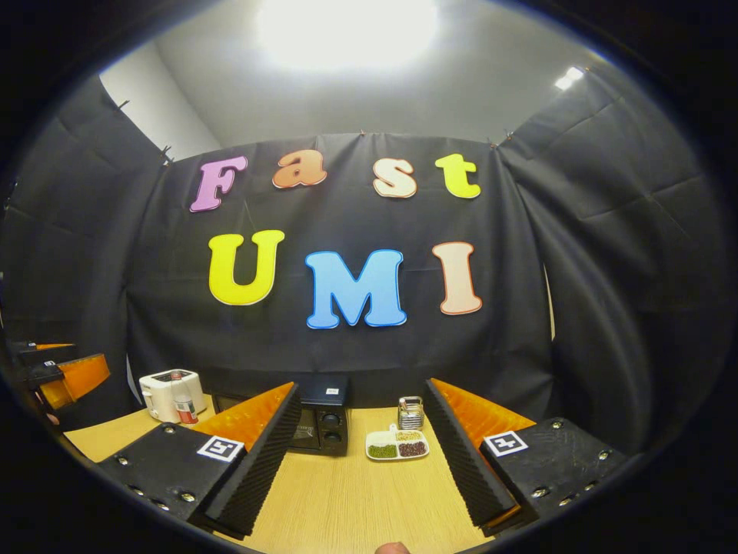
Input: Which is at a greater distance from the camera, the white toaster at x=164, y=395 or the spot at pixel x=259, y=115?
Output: Farther: the spot at pixel x=259, y=115
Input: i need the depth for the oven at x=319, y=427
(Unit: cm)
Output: 44.5 cm.
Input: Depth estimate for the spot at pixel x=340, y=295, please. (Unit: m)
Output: Looks like 0.795 m.
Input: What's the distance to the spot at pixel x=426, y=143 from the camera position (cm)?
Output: Somewhere near 102.7 cm.
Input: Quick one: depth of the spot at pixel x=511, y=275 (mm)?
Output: That's 824 mm.
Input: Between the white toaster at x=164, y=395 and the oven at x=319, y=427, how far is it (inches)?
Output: About 17.5 in apart.
